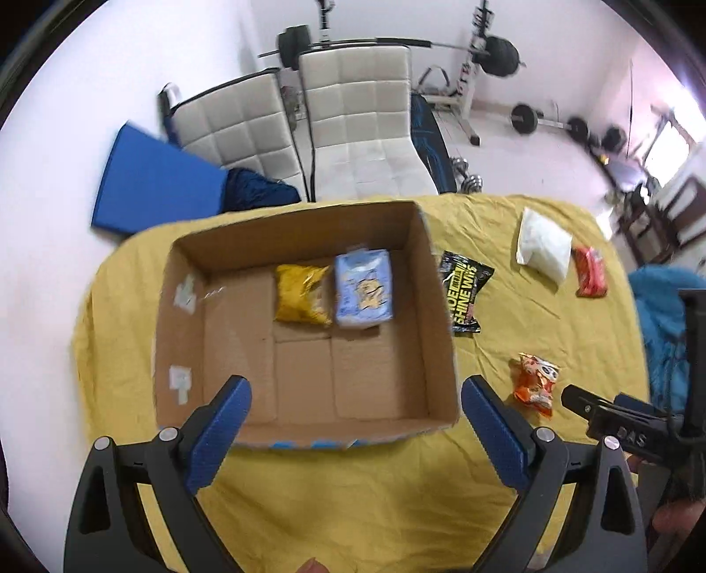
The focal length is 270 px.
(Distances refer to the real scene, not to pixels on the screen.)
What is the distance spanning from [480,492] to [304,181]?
38.14 inches

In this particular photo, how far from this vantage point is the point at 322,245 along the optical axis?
36.2 centimetres

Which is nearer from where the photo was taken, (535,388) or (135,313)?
(535,388)

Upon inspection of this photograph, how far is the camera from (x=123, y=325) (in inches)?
13.96

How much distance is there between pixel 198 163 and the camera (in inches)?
25.23

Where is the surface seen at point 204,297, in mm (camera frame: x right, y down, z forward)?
(-231, 0, 378)

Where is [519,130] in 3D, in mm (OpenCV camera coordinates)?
(1352, -1361, 1581)

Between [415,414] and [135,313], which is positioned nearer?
[415,414]

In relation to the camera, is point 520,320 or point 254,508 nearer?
point 254,508

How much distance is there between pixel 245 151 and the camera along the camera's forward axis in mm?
755

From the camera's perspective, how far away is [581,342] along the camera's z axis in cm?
32.5

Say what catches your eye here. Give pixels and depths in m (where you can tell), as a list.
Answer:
- black packet (465, 292): 0.353 m
- yellow bag (302, 292): 0.337 m
- orange snack bag (535, 383): 0.288 m
- yellow cloth (353, 493): 0.278 m
- cardboard box (435, 282): 0.264 m
- red packet (590, 277)

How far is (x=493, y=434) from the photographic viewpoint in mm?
79

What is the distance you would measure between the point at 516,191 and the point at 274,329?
164.6 cm

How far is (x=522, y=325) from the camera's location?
348mm

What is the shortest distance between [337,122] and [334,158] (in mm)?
144

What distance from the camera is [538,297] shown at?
0.360 m

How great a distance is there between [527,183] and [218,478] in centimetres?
198.7
